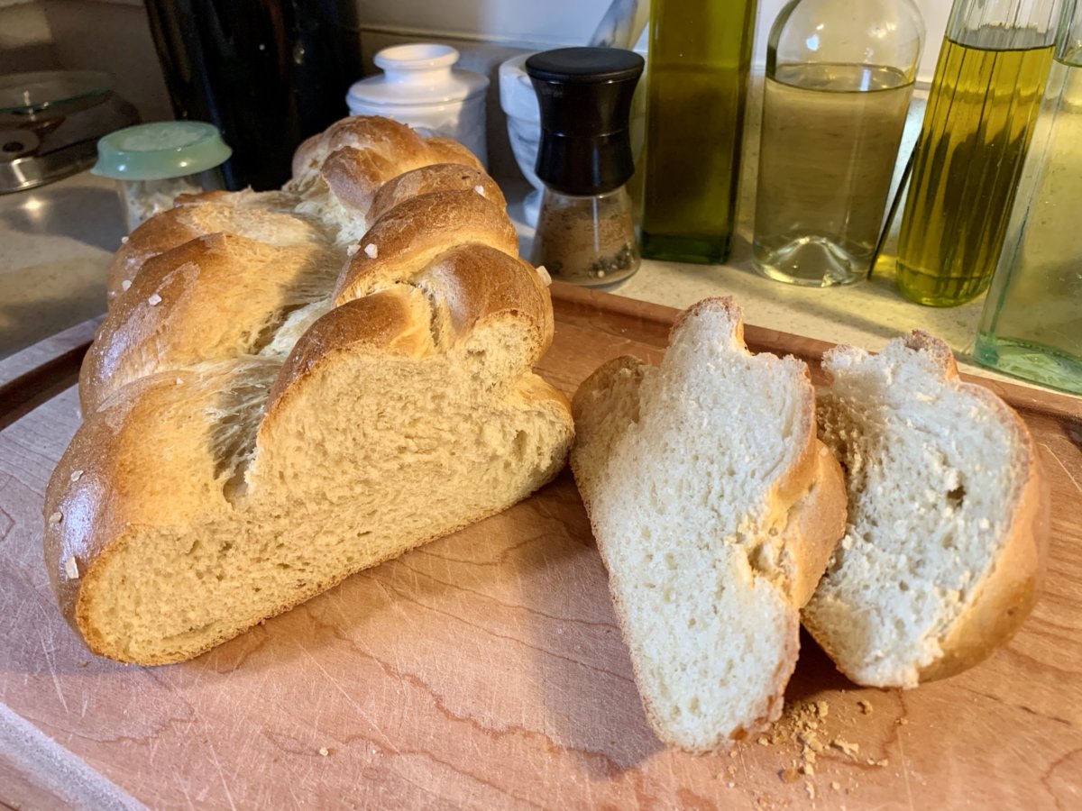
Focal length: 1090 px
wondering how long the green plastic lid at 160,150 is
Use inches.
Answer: ~2.7 inches
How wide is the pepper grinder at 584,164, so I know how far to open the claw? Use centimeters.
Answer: ~4.9 centimeters
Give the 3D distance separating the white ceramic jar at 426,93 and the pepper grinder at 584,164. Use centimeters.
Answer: ~12.6 centimeters
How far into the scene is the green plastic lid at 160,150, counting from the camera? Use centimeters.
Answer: ~56.9 centimeters
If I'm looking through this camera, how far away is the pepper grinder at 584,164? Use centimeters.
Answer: ~55.6 centimeters
